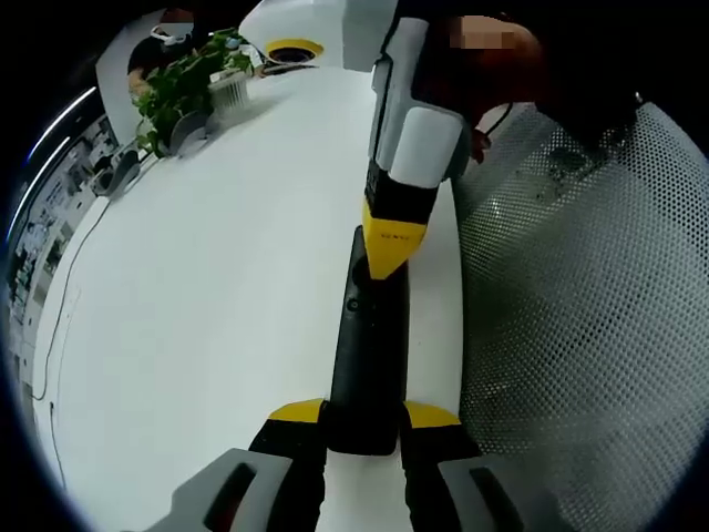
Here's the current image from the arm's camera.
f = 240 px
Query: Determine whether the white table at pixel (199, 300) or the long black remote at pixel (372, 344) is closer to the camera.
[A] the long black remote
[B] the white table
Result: [A] the long black remote
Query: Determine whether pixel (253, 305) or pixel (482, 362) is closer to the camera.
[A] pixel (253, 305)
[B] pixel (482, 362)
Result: [B] pixel (482, 362)
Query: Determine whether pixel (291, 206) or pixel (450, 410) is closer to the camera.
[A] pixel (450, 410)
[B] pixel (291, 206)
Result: [A] pixel (450, 410)
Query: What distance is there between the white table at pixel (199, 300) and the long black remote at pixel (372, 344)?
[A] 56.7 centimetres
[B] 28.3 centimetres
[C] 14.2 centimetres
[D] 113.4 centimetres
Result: [C] 14.2 centimetres
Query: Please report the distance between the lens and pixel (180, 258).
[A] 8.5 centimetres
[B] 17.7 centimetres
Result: [B] 17.7 centimetres
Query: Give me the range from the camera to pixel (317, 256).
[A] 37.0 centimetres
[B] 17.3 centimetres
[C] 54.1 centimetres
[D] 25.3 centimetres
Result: [B] 17.3 centimetres
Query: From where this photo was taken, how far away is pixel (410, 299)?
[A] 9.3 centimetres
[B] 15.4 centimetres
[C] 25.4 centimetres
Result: [B] 15.4 centimetres
